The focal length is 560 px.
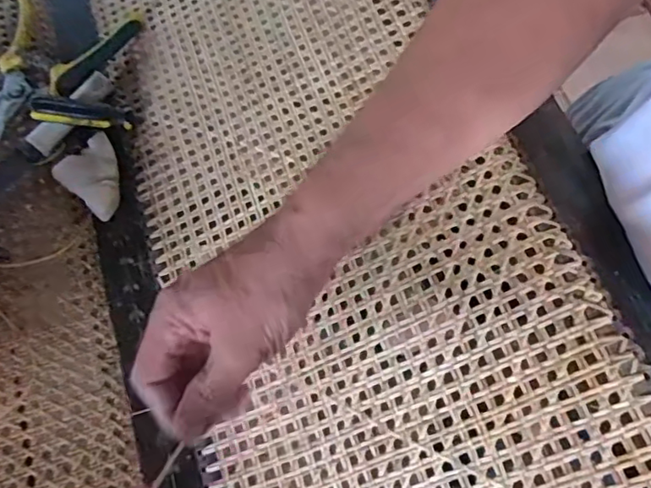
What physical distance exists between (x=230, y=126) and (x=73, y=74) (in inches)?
6.78

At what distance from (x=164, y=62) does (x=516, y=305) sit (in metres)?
0.40

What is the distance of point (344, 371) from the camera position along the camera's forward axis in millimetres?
406

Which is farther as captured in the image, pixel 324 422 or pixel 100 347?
pixel 100 347

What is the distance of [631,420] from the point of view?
1.071ft

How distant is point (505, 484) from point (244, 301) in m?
0.20

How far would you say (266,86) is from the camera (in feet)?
1.63

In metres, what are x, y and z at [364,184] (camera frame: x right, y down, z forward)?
(0.021, -0.032, 0.300)

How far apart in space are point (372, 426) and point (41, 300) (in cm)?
28.7

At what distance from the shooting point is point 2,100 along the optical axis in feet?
1.74

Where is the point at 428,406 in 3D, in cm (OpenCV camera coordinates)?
(6.9, 11.0, 37.9)

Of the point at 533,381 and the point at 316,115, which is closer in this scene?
the point at 533,381

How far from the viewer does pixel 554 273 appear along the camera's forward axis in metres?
0.36

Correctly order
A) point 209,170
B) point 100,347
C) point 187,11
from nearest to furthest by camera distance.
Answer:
1. point 100,347
2. point 209,170
3. point 187,11

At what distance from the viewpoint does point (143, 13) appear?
0.59m

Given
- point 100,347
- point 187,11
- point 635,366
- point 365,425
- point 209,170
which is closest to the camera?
point 635,366

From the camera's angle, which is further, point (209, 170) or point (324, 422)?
point (209, 170)

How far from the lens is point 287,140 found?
1.551ft

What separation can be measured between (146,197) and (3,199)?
0.13 m

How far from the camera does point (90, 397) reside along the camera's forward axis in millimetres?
432

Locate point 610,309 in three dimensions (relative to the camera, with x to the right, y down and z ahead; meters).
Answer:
(0.178, 0.041, 0.349)

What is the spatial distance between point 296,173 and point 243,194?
51mm

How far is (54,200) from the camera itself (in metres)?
0.50
